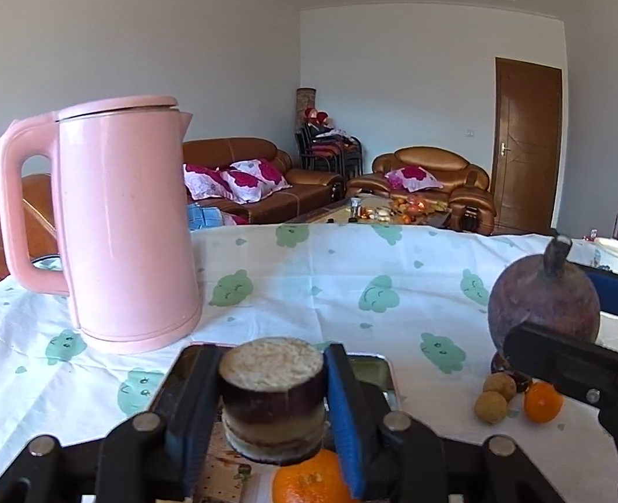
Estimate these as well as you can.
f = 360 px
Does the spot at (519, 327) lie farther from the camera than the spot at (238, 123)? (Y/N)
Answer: N
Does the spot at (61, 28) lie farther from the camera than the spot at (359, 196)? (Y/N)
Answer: N
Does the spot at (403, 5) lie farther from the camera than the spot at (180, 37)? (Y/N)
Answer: Y
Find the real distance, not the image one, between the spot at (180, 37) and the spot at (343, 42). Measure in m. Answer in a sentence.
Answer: In the real scene, the spot at (180, 37) and the spot at (343, 42) are separated by 2.32 metres, point to point.
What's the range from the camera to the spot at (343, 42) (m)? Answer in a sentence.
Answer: From the lens, the spot at (343, 42) is about 4.08 metres away.
